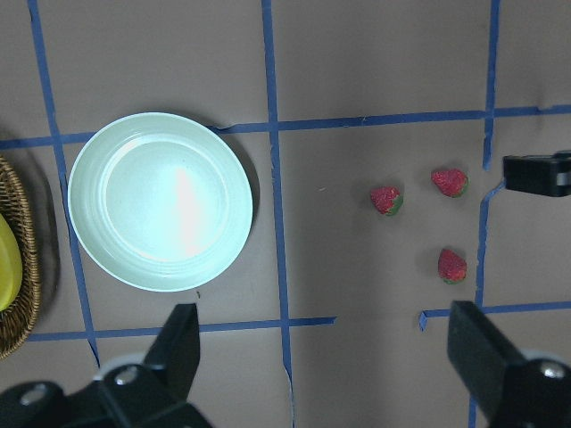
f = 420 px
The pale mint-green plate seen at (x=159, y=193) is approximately 8 in in width.
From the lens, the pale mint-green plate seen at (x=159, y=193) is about 18 in away.
